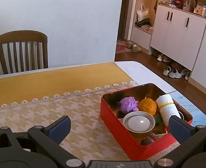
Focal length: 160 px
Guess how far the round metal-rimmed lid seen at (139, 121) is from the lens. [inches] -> 13.9 inches
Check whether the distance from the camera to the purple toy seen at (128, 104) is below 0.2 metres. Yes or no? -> no
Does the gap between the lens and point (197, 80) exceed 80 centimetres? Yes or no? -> yes
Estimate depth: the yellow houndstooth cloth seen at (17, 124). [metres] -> 0.361 metres
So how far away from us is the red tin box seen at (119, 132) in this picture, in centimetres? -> 33.3 centimetres
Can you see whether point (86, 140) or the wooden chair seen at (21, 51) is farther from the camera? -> the wooden chair seen at (21, 51)
